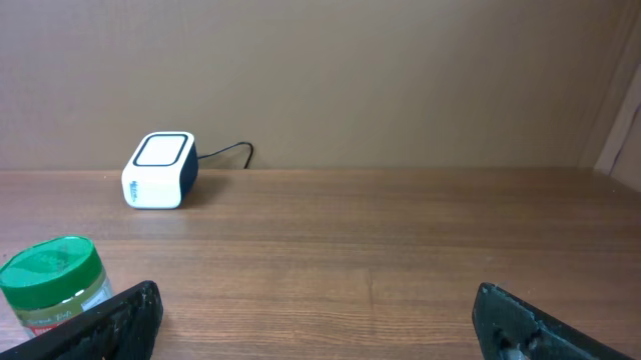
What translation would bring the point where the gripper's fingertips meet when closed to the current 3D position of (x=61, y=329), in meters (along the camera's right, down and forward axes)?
(-0.051, -0.005, -0.030)

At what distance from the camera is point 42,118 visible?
2.013 ft

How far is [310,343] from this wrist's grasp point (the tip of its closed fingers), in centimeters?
22.8

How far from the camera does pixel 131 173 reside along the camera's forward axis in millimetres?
486

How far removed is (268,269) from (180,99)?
1.264 feet

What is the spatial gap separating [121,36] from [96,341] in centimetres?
62.6

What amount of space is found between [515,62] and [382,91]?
0.235 m

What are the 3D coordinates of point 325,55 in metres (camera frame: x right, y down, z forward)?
(0.013, -0.214, 0.562)

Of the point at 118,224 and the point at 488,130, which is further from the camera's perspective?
the point at 488,130

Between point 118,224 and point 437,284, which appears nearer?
point 437,284

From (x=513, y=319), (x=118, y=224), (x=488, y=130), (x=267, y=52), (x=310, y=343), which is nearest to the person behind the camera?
(x=513, y=319)

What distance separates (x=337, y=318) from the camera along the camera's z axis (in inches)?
12.48

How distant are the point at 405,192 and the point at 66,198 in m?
0.571

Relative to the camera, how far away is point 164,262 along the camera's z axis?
39.2cm

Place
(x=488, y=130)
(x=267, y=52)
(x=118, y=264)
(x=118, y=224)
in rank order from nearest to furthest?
(x=118, y=264), (x=118, y=224), (x=267, y=52), (x=488, y=130)

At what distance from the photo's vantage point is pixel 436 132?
0.619 m

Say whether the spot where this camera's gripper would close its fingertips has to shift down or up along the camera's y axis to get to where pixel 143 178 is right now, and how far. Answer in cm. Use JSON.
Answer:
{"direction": "up", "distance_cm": 3.6}

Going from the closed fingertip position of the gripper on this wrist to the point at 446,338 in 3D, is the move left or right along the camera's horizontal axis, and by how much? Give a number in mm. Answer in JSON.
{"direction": "right", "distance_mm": 118}

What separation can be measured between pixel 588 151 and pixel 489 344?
0.738 meters

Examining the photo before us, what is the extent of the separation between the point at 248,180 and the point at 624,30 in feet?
2.262

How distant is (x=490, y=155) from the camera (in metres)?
0.638

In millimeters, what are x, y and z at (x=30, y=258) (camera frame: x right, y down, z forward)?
(-241, 67, 270)

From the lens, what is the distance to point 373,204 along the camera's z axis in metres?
0.517

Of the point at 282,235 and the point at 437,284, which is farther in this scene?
the point at 282,235

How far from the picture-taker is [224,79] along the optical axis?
0.580 m

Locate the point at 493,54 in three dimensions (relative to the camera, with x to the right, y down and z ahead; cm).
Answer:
(30.5, -21.6, 55.8)

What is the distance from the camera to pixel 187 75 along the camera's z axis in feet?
1.896
